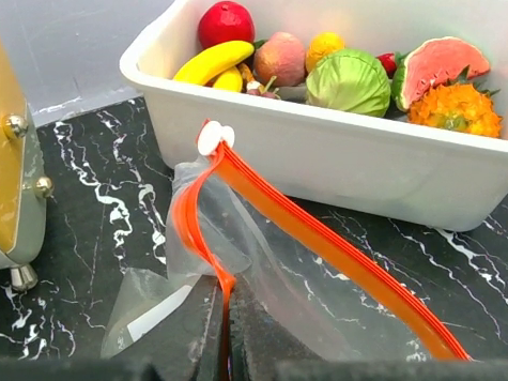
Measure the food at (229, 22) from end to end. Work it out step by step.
Real span ≈ 7.0 cm
Endpoints: (197, 27), (252, 19)
Span in pixels = √((252 − 197)² + (27 − 19)²) = 56 px
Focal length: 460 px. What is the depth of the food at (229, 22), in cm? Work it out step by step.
Depth = focal length × real span ÷ span in pixels = 460 × 7.0 ÷ 56 = 57.5 cm
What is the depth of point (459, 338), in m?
0.427
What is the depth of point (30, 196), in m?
0.446
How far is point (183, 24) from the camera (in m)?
0.558
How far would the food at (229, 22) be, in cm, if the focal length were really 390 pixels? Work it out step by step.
Depth = focal length × real span ÷ span in pixels = 390 × 7.0 ÷ 56 = 48.8 cm
